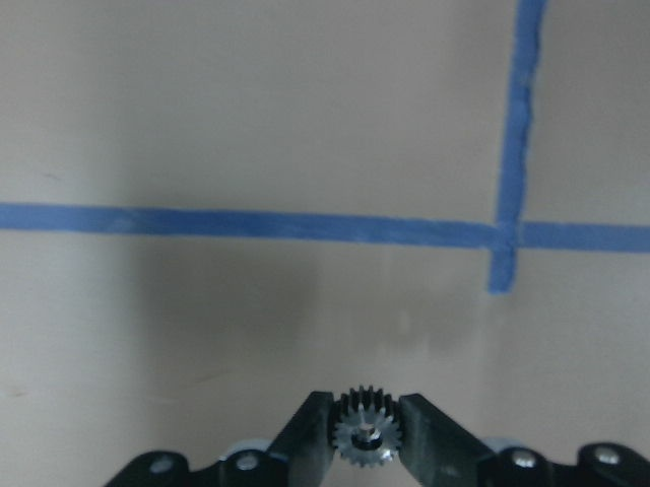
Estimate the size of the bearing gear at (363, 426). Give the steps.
Actual span ~ 1.9 cm
Edge pixels: (334, 426), (398, 426)
Span in pixels = 398 - 334 = 64 px
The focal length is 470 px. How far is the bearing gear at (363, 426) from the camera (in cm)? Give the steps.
Distance from the camera = focal length * actual span / span in pixels = 470 * 1.9 / 64 = 14.0 cm
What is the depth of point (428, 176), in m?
0.166
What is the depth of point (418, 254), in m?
0.173
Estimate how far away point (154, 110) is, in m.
0.163
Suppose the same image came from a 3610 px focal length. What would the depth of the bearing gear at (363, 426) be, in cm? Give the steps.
Distance from the camera = focal length * actual span / span in pixels = 3610 * 1.9 / 64 = 107.2 cm
